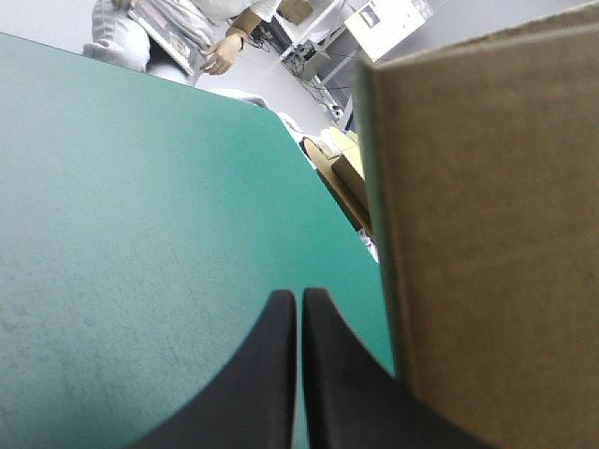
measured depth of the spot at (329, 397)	2.8 inches.
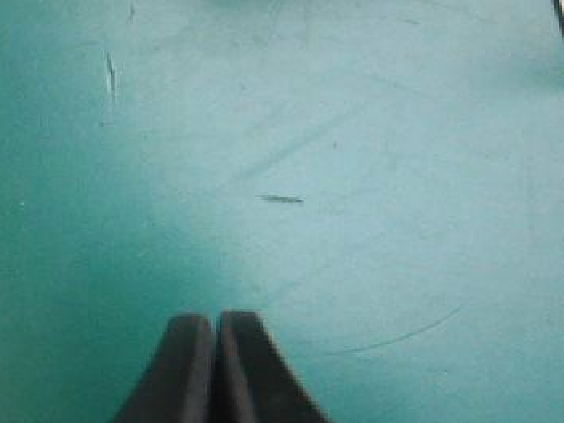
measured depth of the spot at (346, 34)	7.6 inches.
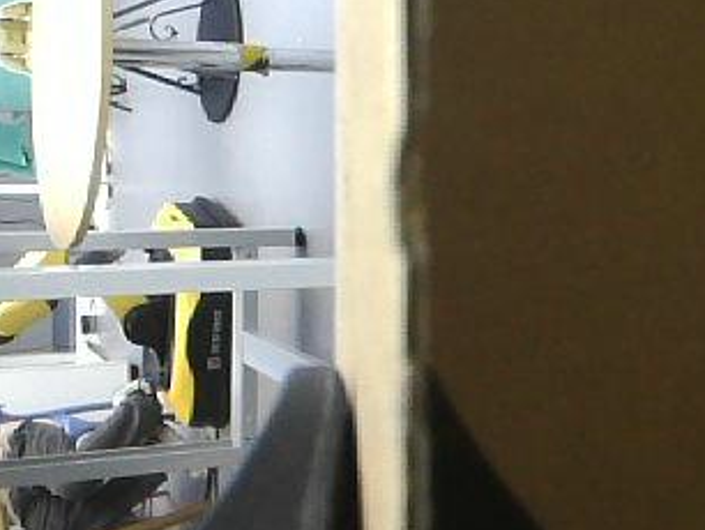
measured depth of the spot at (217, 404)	136.2 inches.
